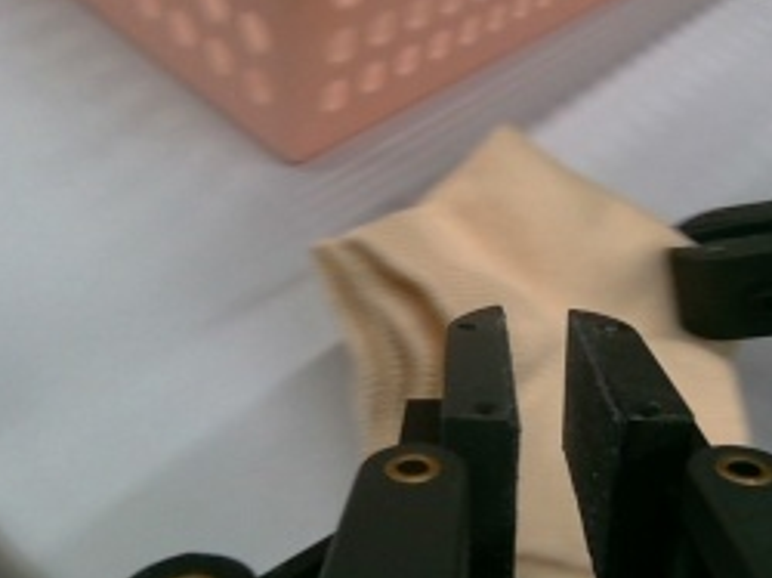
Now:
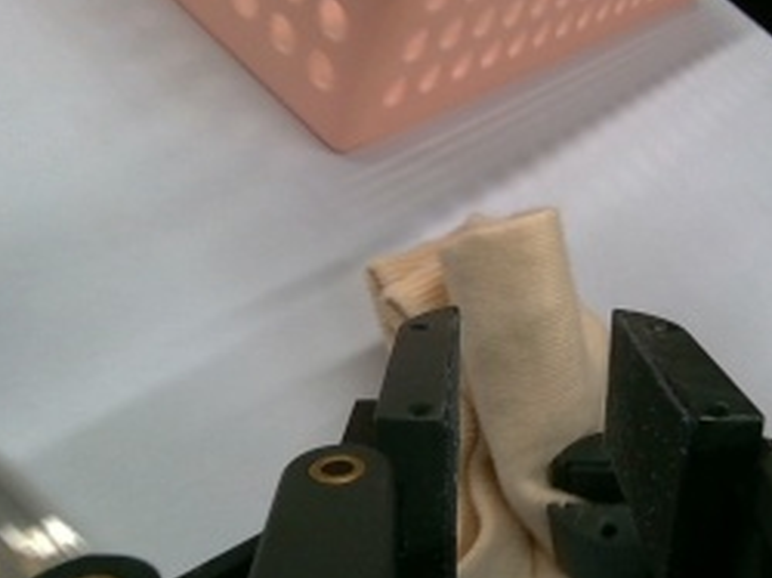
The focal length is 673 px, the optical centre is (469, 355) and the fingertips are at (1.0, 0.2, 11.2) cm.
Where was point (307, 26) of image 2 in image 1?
[237, 44]
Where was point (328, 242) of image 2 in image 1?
[285, 252]
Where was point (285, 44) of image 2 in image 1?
[225, 66]
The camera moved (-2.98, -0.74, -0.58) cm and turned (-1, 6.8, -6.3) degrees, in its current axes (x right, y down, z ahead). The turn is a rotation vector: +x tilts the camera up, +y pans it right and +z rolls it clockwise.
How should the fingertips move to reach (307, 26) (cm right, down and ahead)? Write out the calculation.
In image 1: (237, 44)
Lens distortion: small
Corrected for the turn = (237, 44) rotated by (1, -6.8, 6.3) degrees = (180, -15)
Disparity in x = 180 − 307 = -127 px
Pixels from centre = 180 − 469 = -289 px
Depth = (focal length × move right − pixels from centre × move ahead) ÷ disparity = (673 × (-2.98) − (-289) × (-0.58)) ÷ (-127) = (-2005.54 − 167.62) ÷ (-127) = -2173.16 ÷ (-127) = 17.1 cm
Right of the camera = (x − centre x) × depth ÷ focal length = (307 − 469) × 17.1 ÷ 673 = -4.1 cm
Down from the camera = (y − centre y) × depth ÷ focal length = (26 − 355) × 17.1 ÷ 673 = -8.4 cm
From the fingertips = (right, down, depth) − fingertips = (-4.1, -8.4, 17.1) − (1.0, 0.2, 11.2) = (-5.1, -8.6, 5.9) cm
Between the fingers? no
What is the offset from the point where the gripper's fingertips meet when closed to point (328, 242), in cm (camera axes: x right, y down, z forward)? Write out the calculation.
In image 1: (285, 252)
Lens distortion: small
Corrected for the turn = (285, 252) rotated by (1, -6.8, 6.3) degrees = (209, 211)
Disparity in x = 209 − 328 = -119 px
Pixels from centre = 209 − 469 = -260 px
Depth = (focal length × move right − pixels from centre × move ahead) ÷ disparity = (673 × (-2.98) − (-260) × (-0.58)) ÷ (-119) = (-2005.54 − 150.8) ÷ (-119) = -2156.34 ÷ (-119) = 18.1 cm
Right of the camera = (x − centre x) × depth ÷ focal length = (328 − 469) × 18.1 ÷ 673 = -3.8 cm
Down from the camera = (y − centre y) × depth ÷ focal length = (242 − 355) × 18.1 ÷ 673 = -3.0 cm
From the fingertips = (right, down, depth) − fingertips = (-3.8, -3.0, 18.1) − (1.0, 0.2, 11.2) = (-4.8, -3.2, 6.9) cm
Between the fingers? no
